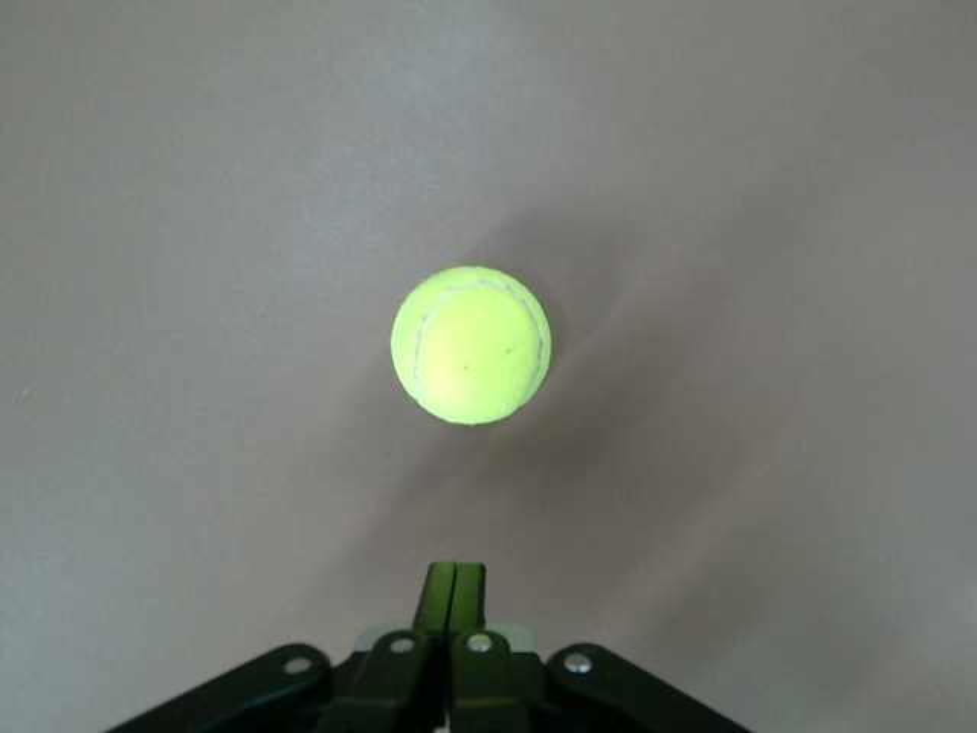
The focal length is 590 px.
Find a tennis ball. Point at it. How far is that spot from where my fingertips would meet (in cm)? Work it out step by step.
Where the fingertips would meet: at (456, 596), depth ≈ 16.4 cm
Tennis ball: at (469, 336), depth ≈ 22.2 cm
Ahead = object depth - fingertip depth = 22.2 - 16.4 = 5.8 cm
Right of the fingertips ≈ 0.1 cm
Down from the fingertips ≈ -7.6 cm
Total distance = √(ahead² + right² + down²) = √(5.8² + 0.1² + (-7.6)²) = 9.6 cm
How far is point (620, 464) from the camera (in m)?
0.29
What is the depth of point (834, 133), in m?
0.27
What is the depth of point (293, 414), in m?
0.28
